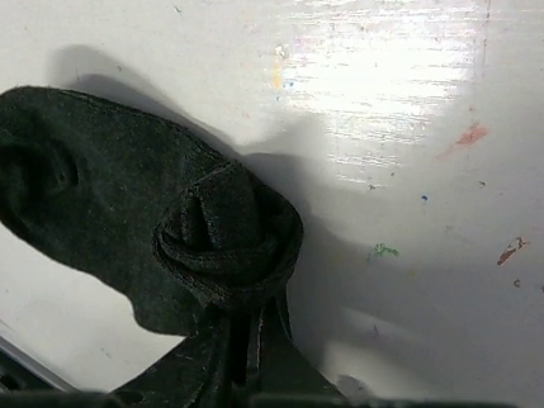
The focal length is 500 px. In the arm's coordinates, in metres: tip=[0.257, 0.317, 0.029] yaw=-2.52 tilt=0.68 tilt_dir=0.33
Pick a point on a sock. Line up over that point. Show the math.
Sock: at (103, 183)
Where the gripper would land: (280, 273)
Offset right in the picture ≈ -0.071 m
Offset up in the picture ≈ 0.012 m
Picture right, in the arm's axes = (cos(yaw), sin(yaw)) = (cos(-2.52), sin(-2.52)) = (-0.813, -0.582)
Picture up, in the arm's axes = (-sin(yaw), cos(yaw)) = (0.582, -0.813)
Move = offset right · picture right + offset up · picture up = -0.071 · (-0.813, -0.582) + 0.012 · (0.582, -0.813) = (0.065, 0.032) m
Goal = tip + move = (0.257, 0.317) + (0.065, 0.032) = (0.322, 0.349) m
Length of the move = √(0.065² + 0.032²) = 0.072 m
Lined up to begin with (within 0.02 m)? 0.072 ≥ 0.02, so no
